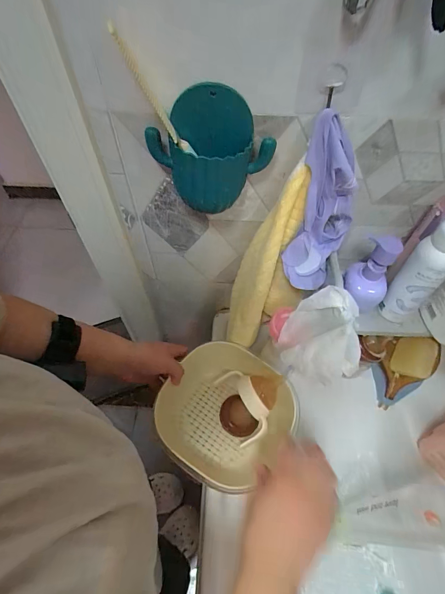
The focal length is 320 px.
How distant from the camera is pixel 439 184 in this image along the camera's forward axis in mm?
399

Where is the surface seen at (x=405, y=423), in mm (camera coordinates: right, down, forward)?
(337, 233, 588)

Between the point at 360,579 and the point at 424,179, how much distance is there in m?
0.63

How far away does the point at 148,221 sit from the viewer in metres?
0.47

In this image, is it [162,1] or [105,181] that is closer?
[162,1]

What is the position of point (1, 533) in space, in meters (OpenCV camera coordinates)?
(-0.122, 0.130, 0.176)

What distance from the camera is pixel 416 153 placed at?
0.37 m

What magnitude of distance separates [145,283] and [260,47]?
421 mm

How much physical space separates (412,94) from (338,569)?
0.71 metres

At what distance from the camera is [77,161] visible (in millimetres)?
394

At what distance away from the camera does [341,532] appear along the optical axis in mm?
558

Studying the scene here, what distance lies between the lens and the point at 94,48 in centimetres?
28.5

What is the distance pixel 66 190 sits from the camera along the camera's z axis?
16.99 inches

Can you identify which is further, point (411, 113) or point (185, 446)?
point (185, 446)

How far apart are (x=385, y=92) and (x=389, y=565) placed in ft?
2.24

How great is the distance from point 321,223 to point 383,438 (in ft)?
1.47

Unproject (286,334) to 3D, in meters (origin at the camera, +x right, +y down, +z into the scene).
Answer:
(0.095, 0.056, 0.472)

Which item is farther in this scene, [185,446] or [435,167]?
[185,446]

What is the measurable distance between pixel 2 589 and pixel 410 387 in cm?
62.7

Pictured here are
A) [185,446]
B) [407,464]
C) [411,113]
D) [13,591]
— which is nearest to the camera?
[13,591]

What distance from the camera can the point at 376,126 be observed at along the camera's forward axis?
0.35 meters

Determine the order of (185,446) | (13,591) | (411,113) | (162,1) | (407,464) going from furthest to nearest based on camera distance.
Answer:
1. (407,464)
2. (185,446)
3. (411,113)
4. (162,1)
5. (13,591)

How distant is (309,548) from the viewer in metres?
0.30
